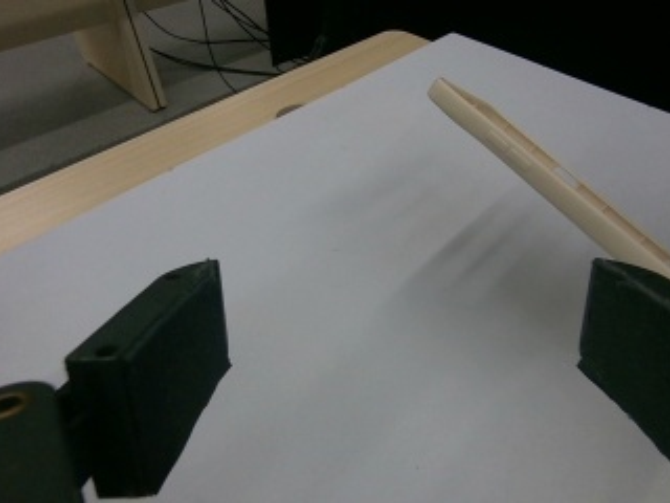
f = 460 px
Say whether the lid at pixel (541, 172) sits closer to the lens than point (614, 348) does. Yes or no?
No
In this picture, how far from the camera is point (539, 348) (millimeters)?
About 267 mm
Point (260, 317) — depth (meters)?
About 0.287 m
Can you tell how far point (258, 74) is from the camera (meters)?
About 1.876 m
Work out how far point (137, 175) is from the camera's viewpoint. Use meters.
About 0.423 m
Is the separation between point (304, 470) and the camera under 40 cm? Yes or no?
Yes
